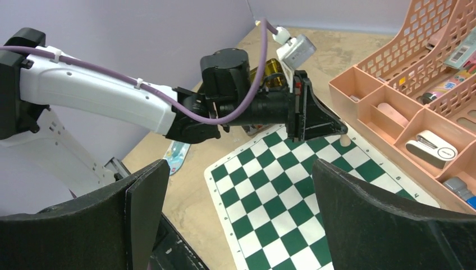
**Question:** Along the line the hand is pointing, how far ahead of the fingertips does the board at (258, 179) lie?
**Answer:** 17.7 centimetres.

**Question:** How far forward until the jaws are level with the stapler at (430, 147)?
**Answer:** 14.3 centimetres.

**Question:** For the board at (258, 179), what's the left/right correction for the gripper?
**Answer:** Right: 3.6 centimetres.

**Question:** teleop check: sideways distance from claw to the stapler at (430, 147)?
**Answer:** Right: 29.6 centimetres.

